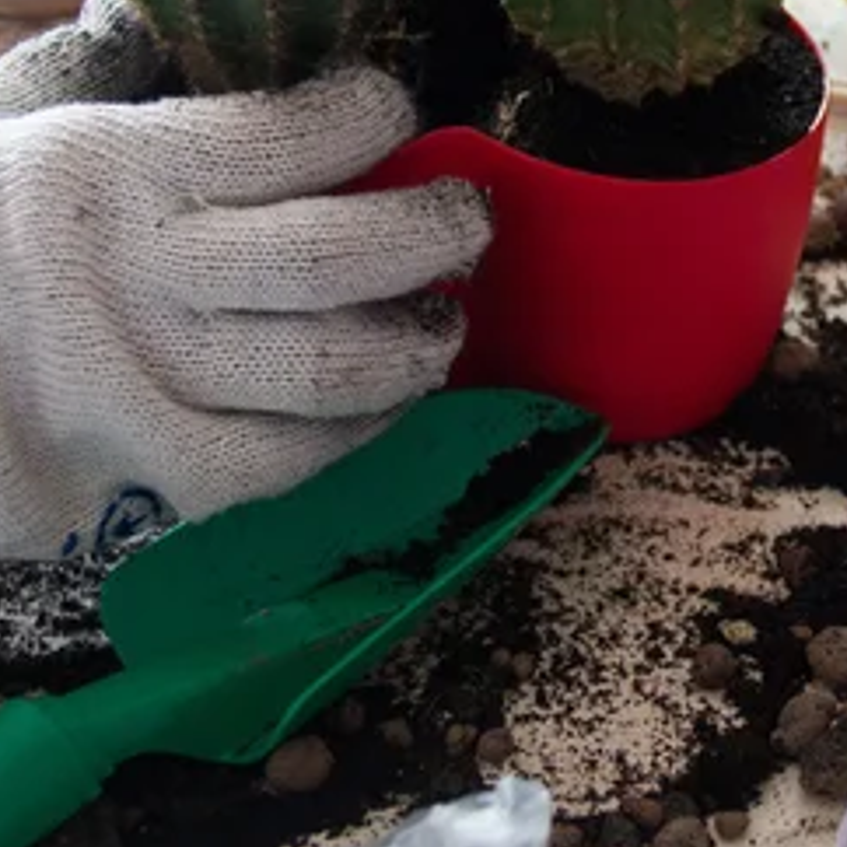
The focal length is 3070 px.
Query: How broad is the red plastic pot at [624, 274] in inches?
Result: Approx. 5.4 inches
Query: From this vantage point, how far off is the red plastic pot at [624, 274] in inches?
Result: Approx. 36.3 inches
